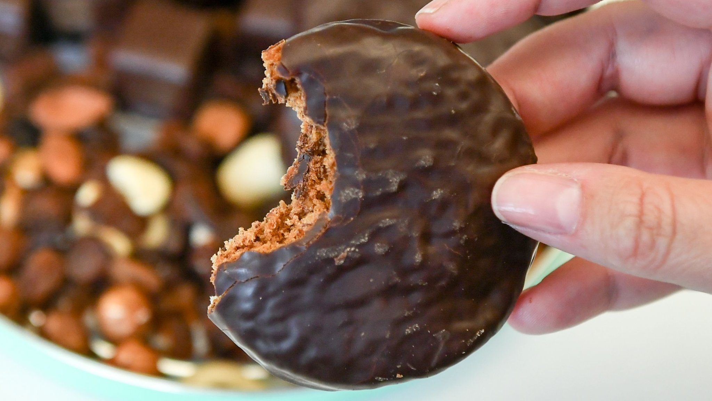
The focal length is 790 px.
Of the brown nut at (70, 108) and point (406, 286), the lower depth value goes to point (406, 286).
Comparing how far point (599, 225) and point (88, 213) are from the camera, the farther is point (88, 213).
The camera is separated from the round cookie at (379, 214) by 13 cm.
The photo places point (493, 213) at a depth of 14 cm.
